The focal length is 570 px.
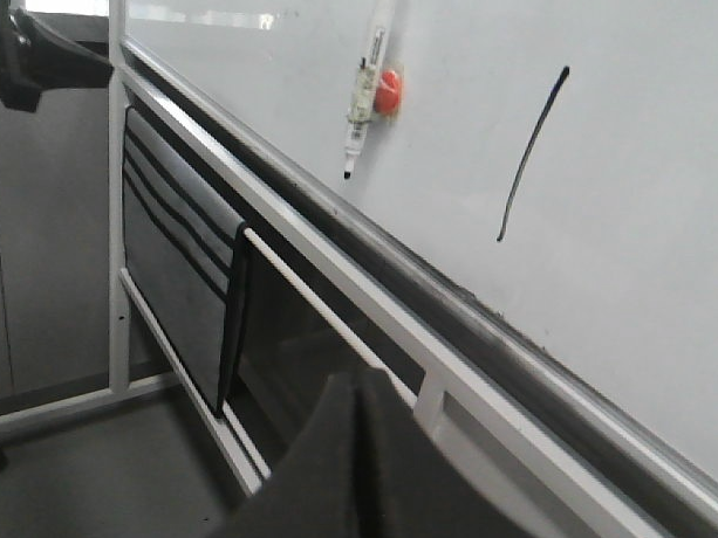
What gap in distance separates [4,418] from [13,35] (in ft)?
3.277

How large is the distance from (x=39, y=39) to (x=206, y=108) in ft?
0.783

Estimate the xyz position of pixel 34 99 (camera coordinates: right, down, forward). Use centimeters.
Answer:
(-21.7, -11.3, 38.6)

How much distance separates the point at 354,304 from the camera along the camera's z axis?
466 millimetres

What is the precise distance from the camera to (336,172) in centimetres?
46.0

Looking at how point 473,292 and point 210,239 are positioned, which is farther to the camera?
point 210,239

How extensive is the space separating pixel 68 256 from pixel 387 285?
2.675 ft

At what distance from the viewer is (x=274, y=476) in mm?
76

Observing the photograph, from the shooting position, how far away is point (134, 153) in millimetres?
858

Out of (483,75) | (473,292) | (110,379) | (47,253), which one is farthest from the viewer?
(110,379)

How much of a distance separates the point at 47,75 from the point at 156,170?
37.4cm

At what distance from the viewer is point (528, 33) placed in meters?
0.298

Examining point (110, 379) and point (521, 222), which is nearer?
point (521, 222)

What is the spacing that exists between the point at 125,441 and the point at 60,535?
236 mm

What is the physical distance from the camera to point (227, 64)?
1.938 feet

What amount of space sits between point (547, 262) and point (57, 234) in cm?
94.1

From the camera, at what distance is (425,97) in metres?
0.365

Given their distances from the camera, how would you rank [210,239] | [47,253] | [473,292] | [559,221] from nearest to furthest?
[559,221] → [473,292] → [210,239] → [47,253]

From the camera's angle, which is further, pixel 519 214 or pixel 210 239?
pixel 210 239

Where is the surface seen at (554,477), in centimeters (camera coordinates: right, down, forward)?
(11.0, 11.7, 32.6)

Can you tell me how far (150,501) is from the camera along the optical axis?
115.1 cm

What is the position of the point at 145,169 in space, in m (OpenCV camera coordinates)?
(-0.305, -0.144, 0.825)

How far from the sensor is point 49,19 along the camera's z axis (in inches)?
32.45
